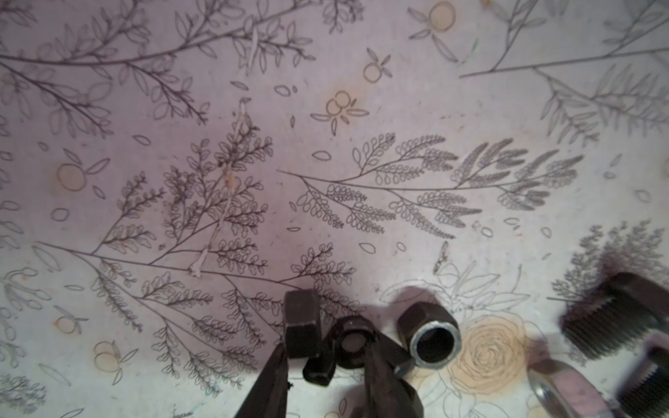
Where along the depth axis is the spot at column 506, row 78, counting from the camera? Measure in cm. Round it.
9
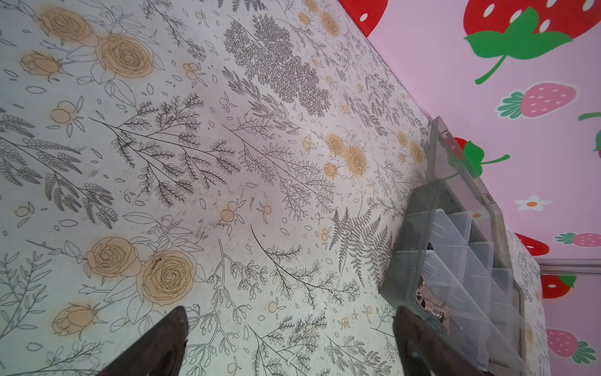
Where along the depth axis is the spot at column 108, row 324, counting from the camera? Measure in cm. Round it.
15
